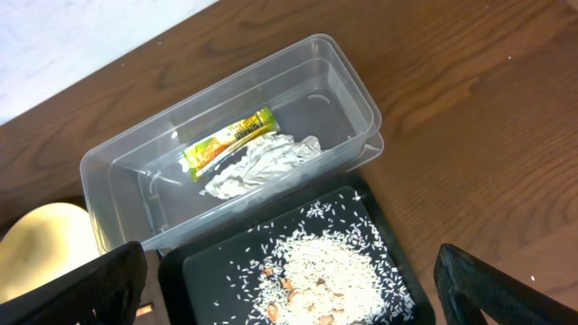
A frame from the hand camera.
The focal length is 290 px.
In the real scene, pixel (128, 38) and pixel (288, 260) are separated by 17.0in, point to point.
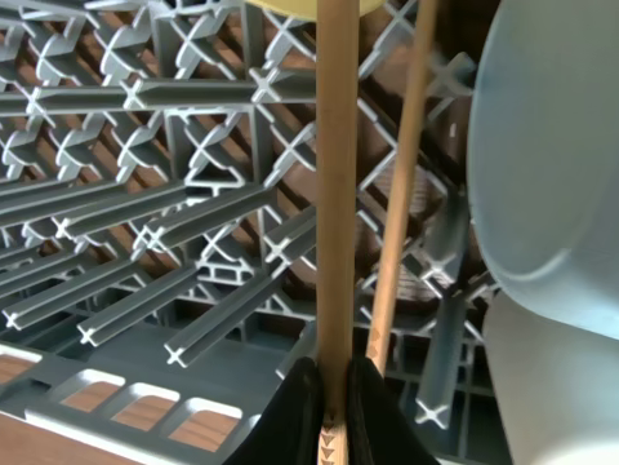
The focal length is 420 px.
In the real scene, pixel (436, 392) and pixel (446, 362) are separated by 0.7in, point to point.
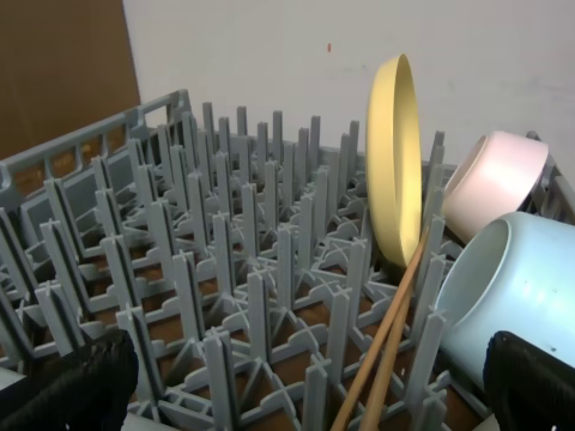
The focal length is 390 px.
In the real scene, pixel (152, 268) and pixel (186, 192) are separated by 5.2in, point to point.
